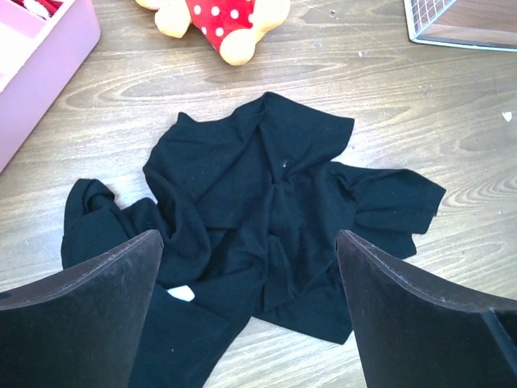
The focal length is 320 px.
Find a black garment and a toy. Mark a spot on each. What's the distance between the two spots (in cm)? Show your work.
Black garment: at (254, 206), depth ≈ 33.6 cm
Toy: at (234, 24), depth ≈ 33.1 cm
Difference across the image ≈ 19.3 cm
Depth difference = 33.6 − 33.1 = 0.5 cm
Distance = √(difference across the image² + depth difference²) = √(19.3² + 0.5²) = 19.3 cm
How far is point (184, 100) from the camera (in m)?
0.36
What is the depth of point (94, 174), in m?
0.33
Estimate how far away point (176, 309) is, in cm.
27.1
